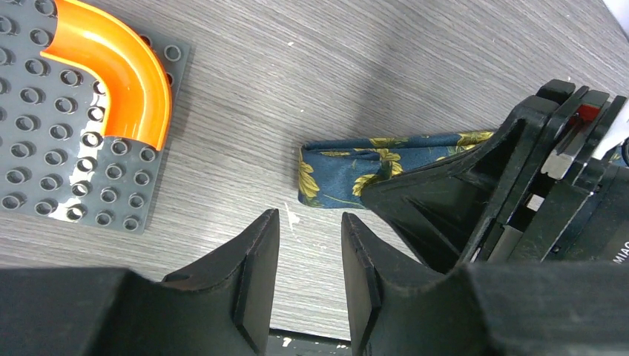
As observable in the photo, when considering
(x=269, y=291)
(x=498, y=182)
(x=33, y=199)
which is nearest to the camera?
(x=269, y=291)

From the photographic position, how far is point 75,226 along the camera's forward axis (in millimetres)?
210

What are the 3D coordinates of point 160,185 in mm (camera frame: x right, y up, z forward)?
(-105, -3, 218)

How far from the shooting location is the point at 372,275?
76mm

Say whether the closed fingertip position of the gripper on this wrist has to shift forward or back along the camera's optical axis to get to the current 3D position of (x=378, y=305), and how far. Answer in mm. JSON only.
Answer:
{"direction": "back", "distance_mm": 84}

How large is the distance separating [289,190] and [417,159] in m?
0.104

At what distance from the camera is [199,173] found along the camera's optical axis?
0.733 ft

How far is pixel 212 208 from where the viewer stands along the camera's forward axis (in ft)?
0.764

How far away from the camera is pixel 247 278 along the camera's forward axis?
0.257ft

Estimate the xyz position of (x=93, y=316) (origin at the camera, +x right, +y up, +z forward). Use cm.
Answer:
(-2.2, -1.3, 3.1)

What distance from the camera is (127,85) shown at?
17.6 centimetres

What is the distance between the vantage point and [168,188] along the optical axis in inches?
8.68

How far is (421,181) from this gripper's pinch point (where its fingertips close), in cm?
6.9

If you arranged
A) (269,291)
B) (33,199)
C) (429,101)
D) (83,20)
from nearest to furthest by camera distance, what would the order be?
(269,291) < (83,20) < (33,199) < (429,101)

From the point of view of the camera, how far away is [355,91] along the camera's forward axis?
239 millimetres

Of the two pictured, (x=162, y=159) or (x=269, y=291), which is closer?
(x=269, y=291)

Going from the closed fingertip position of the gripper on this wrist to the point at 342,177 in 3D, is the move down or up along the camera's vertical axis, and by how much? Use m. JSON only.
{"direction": "up", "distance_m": 0.019}

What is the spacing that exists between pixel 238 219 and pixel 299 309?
0.101 metres

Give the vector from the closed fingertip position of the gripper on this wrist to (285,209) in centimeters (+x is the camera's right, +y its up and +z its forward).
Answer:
(-2.0, -0.5, 10.0)

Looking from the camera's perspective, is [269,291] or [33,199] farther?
[33,199]

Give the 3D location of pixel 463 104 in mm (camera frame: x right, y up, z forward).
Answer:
(125, 64, 267)

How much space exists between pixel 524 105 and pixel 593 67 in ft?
0.863

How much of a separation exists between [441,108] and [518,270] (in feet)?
0.829

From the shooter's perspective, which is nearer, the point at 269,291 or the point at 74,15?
the point at 269,291

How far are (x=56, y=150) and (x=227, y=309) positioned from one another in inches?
7.42

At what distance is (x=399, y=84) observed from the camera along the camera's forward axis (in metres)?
0.247

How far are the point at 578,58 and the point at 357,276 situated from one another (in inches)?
12.98
